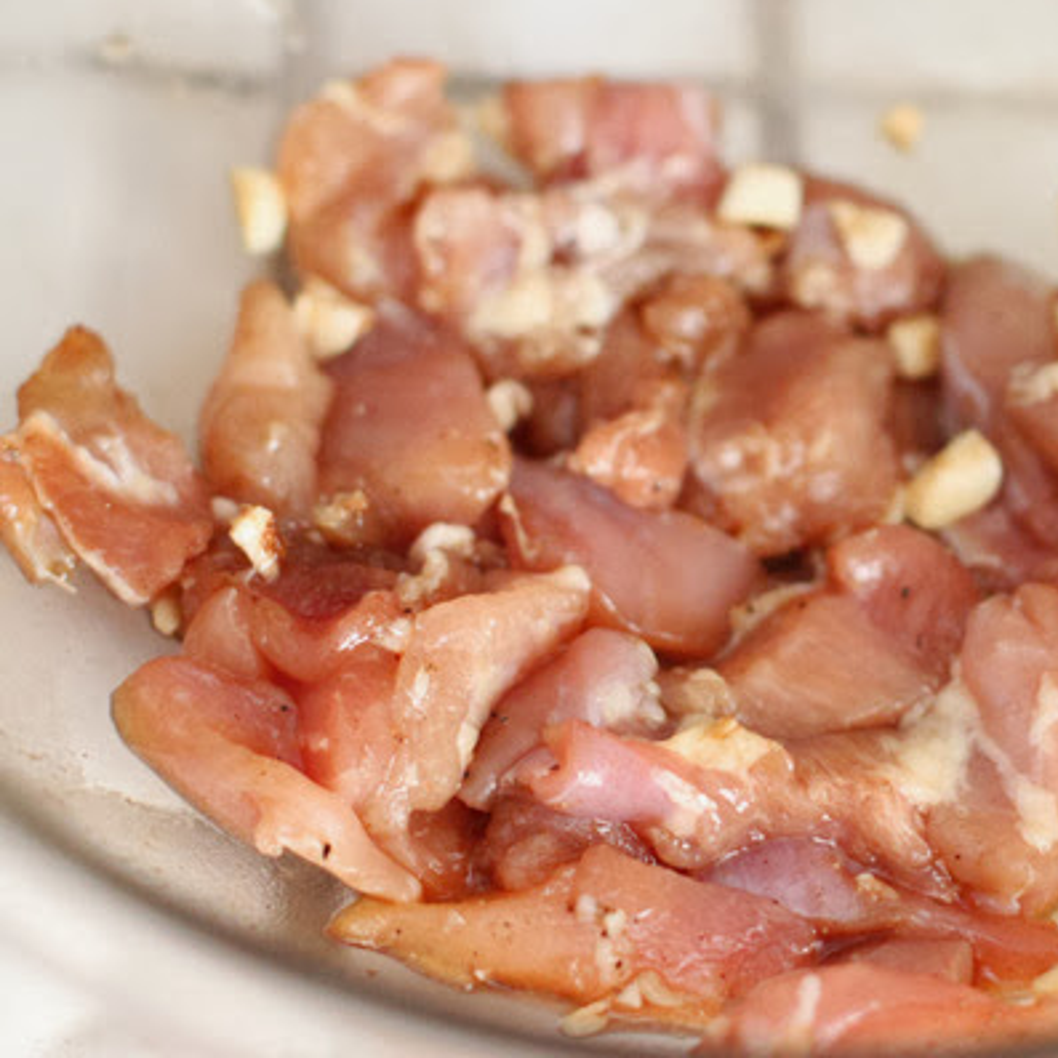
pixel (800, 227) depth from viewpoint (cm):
31.2
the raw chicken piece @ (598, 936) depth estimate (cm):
24.6
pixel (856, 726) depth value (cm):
26.8
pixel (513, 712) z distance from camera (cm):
26.0
